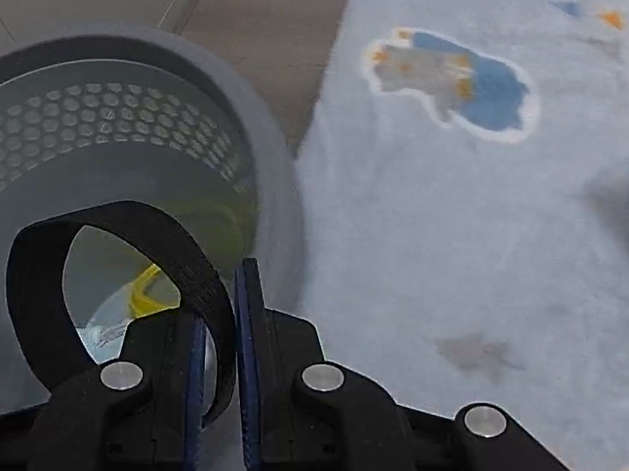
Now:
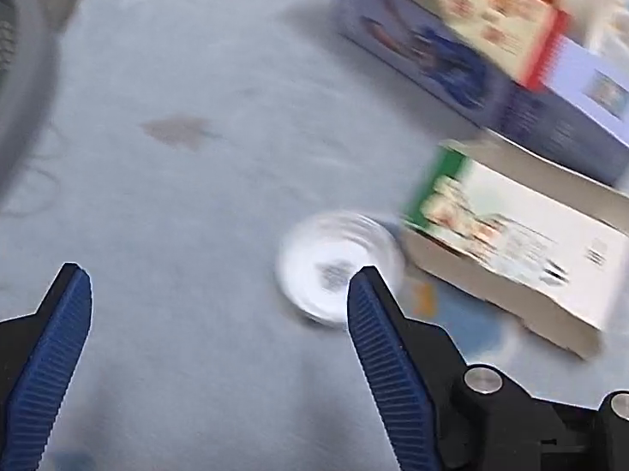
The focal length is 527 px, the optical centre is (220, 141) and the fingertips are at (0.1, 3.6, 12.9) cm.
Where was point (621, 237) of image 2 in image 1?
out of view
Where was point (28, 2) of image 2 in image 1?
[252, 105]
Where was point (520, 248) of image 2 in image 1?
out of view
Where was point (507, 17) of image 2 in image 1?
out of view
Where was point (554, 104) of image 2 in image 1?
out of view
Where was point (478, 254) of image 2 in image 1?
out of view
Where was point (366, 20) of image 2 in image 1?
out of view
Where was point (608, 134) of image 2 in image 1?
out of view
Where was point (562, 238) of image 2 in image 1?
out of view
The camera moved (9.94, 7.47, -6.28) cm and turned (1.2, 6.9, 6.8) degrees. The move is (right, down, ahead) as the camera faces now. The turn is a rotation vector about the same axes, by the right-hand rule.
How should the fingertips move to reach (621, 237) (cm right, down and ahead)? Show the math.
Match in image 1: out of view, so can't triangulate
Depth ≈ 13.6 cm
Right of the camera ≈ 13.4 cm
Down from the camera ≈ 3.2 cm
Offset = (right, down, depth) − fingertips = (13.4, 3.2, 13.6) − (0.1, 3.6, 12.9) = (13.3, -0.4, 0.7) cm
Between the fingers? no
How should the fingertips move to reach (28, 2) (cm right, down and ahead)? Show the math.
Match in image 1: (252, 105)
Lens distortion: too large to triangulate
Depth ≈ 28.6 cm
Right of the camera ≈ -11.2 cm
Down from the camera ≈ -8.2 cm
Offset = (right, down, depth) − fingertips = (-11.2, -8.2, 28.6) − (0.1, 3.6, 12.9) = (-11.3, -11.8, 15.7) cm
Between the fingers? no
